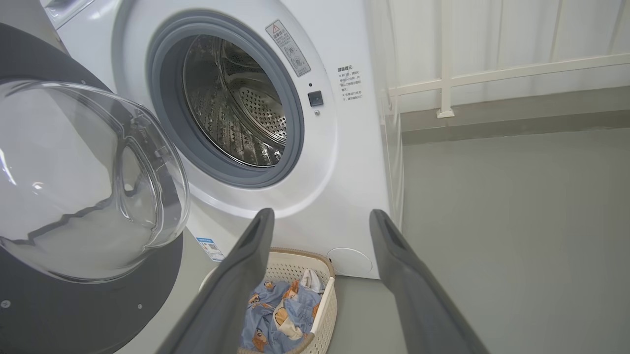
Operator: Who's closer to the camera, the surface at (546, 24) or the basket at (325, 295)?
Robot: basket at (325, 295)
Operator: The surface at (539, 269) closer than 98 cm to the lens?
Robot: yep
Operator: How much distance lies between the surface at (215, 175) and the basket at (325, 295), point to point? Use cm. No need to be exact. Just the number.
Robot: 37
